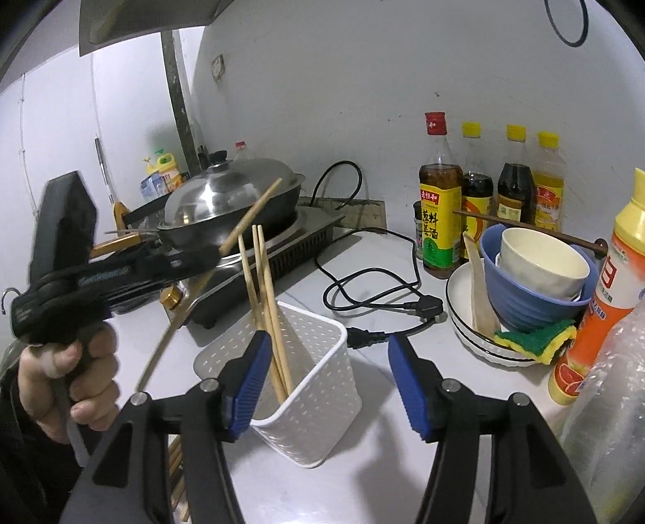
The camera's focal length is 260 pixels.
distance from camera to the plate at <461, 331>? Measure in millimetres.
Maybe 245 mm.
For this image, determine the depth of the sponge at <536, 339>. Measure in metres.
Roughly 0.161 m from the viewpoint.
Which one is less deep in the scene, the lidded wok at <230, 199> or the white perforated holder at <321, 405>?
The closer one is the white perforated holder.
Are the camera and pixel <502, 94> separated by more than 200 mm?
Yes.
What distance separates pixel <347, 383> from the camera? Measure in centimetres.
Its depth is about 19.0 cm.
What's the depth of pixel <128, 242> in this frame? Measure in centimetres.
Roughly 41.1 cm from the viewpoint.
